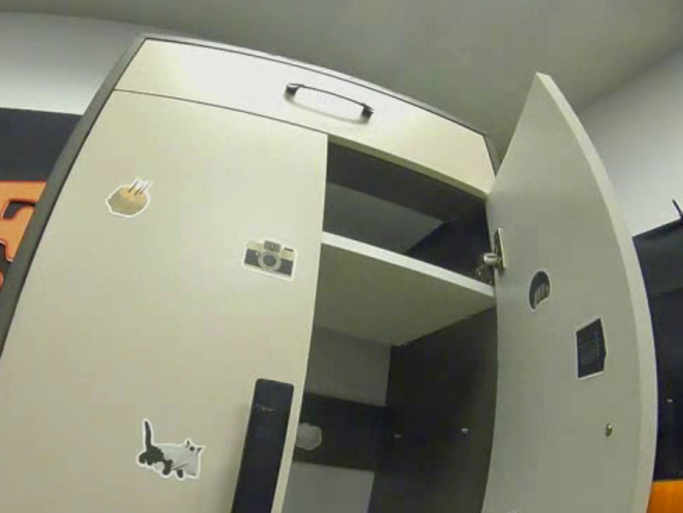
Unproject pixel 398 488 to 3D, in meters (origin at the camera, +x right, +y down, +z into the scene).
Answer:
(0.110, 0.382, 0.592)

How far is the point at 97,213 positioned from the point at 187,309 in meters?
0.138

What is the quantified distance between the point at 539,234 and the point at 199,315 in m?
0.394

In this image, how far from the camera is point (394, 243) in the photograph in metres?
0.757

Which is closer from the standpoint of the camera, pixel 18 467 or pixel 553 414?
pixel 18 467

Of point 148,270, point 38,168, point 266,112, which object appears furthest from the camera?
point 38,168

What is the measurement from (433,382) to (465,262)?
0.654 feet

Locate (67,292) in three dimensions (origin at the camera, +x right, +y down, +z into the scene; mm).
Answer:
(-226, 27, 322)

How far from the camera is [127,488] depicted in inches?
10.62

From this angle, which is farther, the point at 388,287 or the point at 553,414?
the point at 388,287

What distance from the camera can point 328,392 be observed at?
27.57 inches

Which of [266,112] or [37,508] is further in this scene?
[266,112]

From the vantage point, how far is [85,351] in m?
0.305

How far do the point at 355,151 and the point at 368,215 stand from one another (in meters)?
0.148

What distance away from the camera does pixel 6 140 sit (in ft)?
2.532

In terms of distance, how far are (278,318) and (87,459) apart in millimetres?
214

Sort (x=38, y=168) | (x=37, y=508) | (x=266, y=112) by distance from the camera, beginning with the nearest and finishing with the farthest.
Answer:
(x=37, y=508)
(x=266, y=112)
(x=38, y=168)

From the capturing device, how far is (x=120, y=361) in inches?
12.37

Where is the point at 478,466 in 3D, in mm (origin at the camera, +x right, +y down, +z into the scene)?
(180, 261, 463)

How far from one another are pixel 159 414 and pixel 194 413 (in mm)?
29

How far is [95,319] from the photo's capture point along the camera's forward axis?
32.2 centimetres

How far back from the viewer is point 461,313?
59.7cm

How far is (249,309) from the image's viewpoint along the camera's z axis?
38.2cm
